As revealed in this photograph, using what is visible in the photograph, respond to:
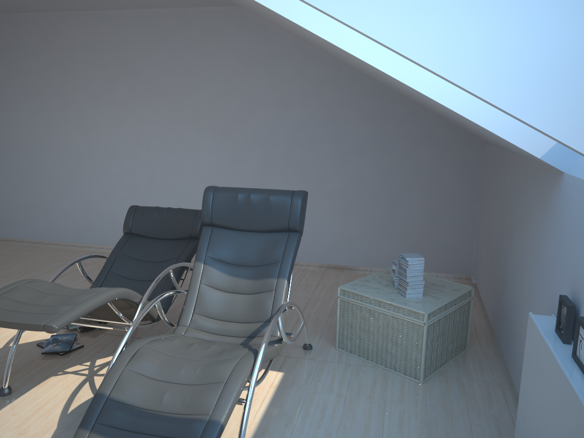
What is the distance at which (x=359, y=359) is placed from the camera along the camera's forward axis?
3.75 metres

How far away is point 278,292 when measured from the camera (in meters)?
3.25

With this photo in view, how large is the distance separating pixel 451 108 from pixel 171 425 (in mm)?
2054

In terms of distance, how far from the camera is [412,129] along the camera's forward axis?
17.9 feet

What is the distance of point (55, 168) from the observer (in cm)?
657

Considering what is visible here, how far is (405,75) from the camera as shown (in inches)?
104

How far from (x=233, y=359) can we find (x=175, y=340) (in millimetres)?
459

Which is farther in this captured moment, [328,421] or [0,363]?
[0,363]

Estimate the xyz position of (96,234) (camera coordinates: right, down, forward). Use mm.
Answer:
(-2558, 198, 6622)

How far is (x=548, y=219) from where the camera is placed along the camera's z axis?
2786mm

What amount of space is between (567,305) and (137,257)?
3.16 metres

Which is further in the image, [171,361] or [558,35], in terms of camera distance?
[171,361]

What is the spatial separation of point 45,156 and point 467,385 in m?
5.74

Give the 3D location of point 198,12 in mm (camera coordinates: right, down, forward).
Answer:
(-1059, -2349, 5746)

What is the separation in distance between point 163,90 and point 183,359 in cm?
420

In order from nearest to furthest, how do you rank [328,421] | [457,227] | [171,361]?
1. [171,361]
2. [328,421]
3. [457,227]

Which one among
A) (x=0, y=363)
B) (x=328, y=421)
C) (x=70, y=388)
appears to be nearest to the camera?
(x=328, y=421)

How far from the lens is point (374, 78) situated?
4.56 meters

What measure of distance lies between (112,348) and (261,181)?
108 inches

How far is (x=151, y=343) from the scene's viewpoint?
9.00 feet

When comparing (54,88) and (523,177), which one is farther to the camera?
(54,88)

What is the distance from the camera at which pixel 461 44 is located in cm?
129

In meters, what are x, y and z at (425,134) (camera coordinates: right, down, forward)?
(1.43, -0.91, 5.44)
